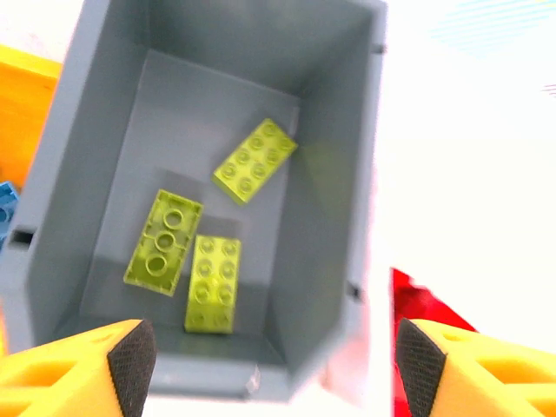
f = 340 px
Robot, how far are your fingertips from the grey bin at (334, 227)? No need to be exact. It measures 4 inches.
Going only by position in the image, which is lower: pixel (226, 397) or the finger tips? Pixel (226, 397) is lower in the image.
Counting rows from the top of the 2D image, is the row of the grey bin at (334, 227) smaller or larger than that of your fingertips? The row number is smaller for the grey bin at (334, 227).
